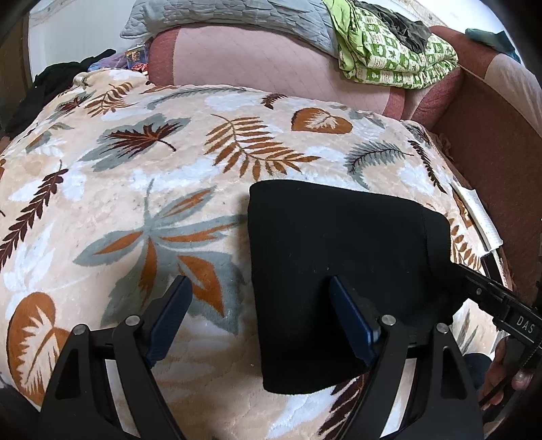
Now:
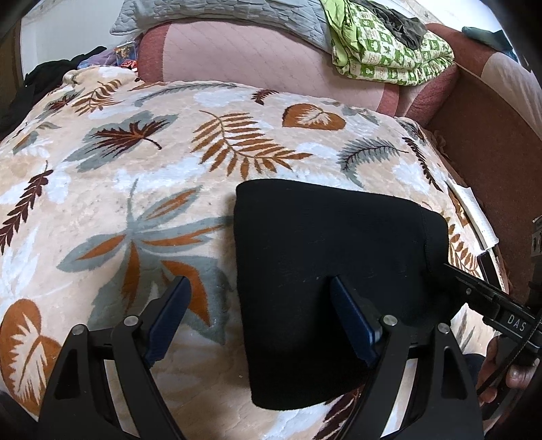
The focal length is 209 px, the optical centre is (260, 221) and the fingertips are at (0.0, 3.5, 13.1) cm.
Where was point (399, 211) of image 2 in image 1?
[401, 211]
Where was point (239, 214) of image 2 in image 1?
[252, 212]
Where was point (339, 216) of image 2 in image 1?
[346, 215]
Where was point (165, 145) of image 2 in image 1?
[179, 147]
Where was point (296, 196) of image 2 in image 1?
[305, 196]
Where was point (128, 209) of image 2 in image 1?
[145, 207]
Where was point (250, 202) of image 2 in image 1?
[263, 201]
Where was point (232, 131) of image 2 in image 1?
[243, 134]
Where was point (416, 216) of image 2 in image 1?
[417, 216]
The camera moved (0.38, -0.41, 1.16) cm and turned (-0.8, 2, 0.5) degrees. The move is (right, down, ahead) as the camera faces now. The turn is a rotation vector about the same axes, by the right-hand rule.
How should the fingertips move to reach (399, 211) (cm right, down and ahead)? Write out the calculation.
In image 1: (401, 211)
Lens distortion: too large to triangulate
Estimated depth: about 15.8 cm
Right of the camera: about 12.5 cm
Down from the camera: about -0.9 cm
Offset = (right, down, depth) - fingertips = (12.5, -0.9, 15.8) - (0.0, 3.5, 13.1) = (12.5, -4.4, 2.7) cm
Between the fingers? no
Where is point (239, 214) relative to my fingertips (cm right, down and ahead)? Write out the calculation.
In image 1: (252, 212)
Lens distortion: small
With the camera's turn undone = (252, 212) rotated by (0.8, -2, -0.5) degrees = (245, 209)
Shift in x = 245 - 239 = 6 px, too small to triangulate
Estimated depth: about 15.0 cm
Right of the camera = (x - centre x) * depth / focal length = (239 - 260) * 15.0 / 209 = -1.5 cm
Down from the camera = (y - centre y) * depth / focal length = (214 - 221) * 15.0 / 209 = -0.5 cm
Offset = (right, down, depth) - fingertips = (-1.5, -0.5, 15.0) - (0.0, 3.5, 13.1) = (-1.5, -4.0, 1.9) cm
Between the fingers? no
